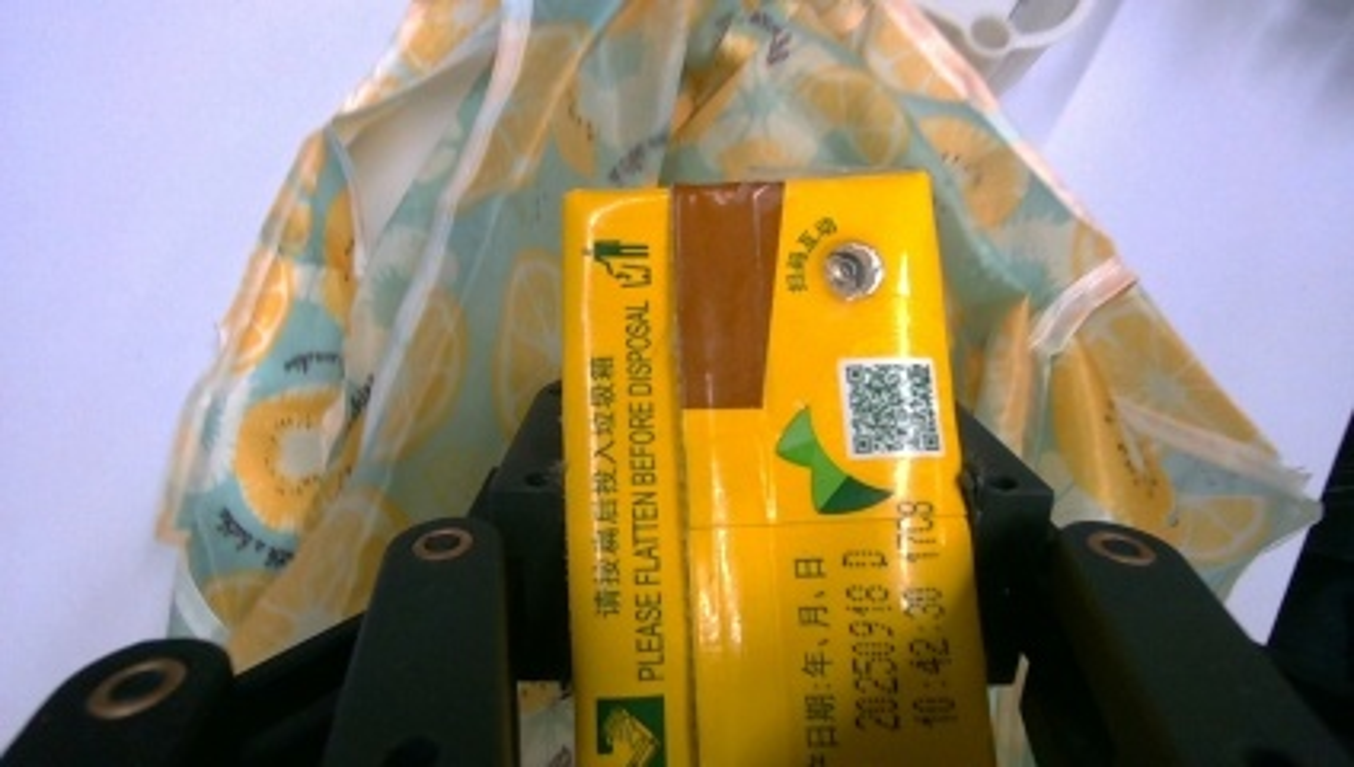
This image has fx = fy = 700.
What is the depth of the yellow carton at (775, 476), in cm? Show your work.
Physical size ≈ 4.3 cm
Edges: (565, 488), (960, 467)
Size in pixels = √((960 − 565)² + (488 − 467)²) = 396 px
Distance from the camera = focal length × physical size / size in pixels = 700 × 4.3 / 396 = 7.6 cm
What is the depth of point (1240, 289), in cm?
23.9
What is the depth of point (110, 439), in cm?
21.2
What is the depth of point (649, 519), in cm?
7.4
